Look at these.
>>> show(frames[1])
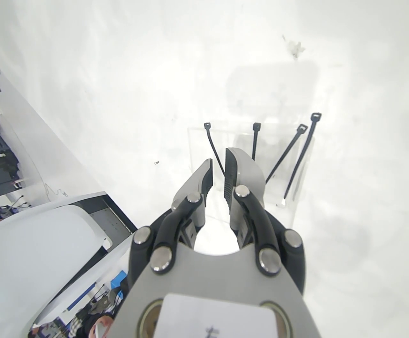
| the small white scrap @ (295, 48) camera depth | 10.6 centimetres. |
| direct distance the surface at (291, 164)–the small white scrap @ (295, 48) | 9.3 centimetres. |
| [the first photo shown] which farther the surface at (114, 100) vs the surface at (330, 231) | The surface at (114, 100). |
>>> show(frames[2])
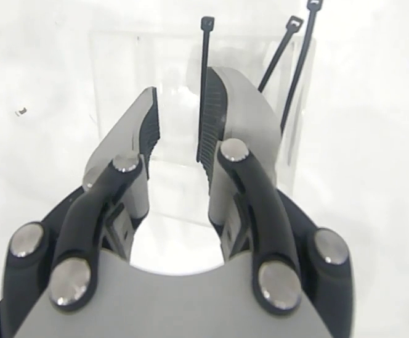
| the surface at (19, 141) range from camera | 20.7 centimetres. |
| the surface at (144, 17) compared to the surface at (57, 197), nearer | The surface at (144, 17). |
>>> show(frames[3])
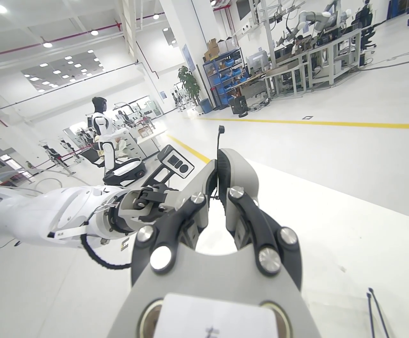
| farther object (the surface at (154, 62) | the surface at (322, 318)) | The surface at (154, 62). |
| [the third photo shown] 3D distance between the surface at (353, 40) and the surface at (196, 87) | 421.3 centimetres. |
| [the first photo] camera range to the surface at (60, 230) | 32.0 centimetres. |
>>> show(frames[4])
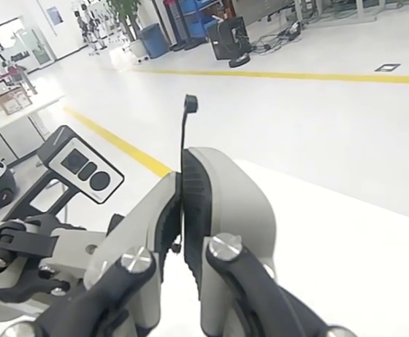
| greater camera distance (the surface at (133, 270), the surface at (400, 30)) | The surface at (400, 30). |
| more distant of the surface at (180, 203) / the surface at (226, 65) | The surface at (226, 65). |
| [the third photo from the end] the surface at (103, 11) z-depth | 13.7 centimetres. |
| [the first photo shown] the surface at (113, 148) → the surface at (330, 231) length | 33.5 centimetres. |
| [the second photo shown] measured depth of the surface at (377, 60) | 12.6 centimetres. |
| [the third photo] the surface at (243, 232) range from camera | 7.7 centimetres. |
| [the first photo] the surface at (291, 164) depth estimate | 13.5 centimetres. |
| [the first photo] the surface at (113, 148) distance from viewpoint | 25.7 centimetres. |
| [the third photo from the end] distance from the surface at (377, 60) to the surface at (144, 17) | 11.8 centimetres. |
